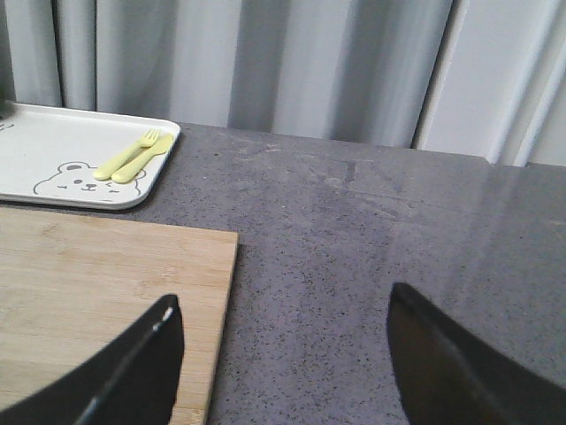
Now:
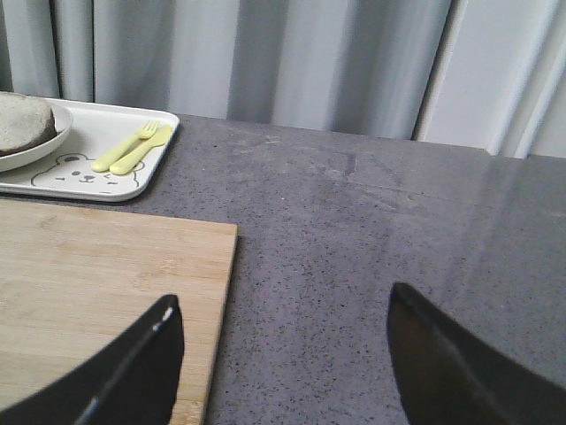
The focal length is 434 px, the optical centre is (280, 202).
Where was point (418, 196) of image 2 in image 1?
[418, 204]
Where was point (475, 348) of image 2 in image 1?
on the gripper
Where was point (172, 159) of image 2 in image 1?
[173, 167]
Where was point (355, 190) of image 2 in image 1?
[355, 198]
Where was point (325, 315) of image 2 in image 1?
[325, 323]
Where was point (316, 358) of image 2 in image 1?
[316, 366]
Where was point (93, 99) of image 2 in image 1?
[95, 108]
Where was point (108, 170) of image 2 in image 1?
[110, 178]
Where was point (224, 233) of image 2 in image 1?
[224, 241]
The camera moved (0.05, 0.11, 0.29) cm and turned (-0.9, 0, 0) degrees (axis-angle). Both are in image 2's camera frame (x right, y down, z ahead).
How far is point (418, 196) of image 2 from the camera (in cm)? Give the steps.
In image 1: (418, 204)
Lens distortion: small
Corrected for the turn = (418, 204) rotated by (0.9, 0, 0) degrees = (418, 197)
Disparity in y = 197 - 196 = 1 px, too small to triangulate
Estimated depth ≈ 57.6 cm
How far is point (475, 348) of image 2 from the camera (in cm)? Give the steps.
In image 1: it moves with the camera, so can't triangulate
Estimated depth ≈ 8.2 cm
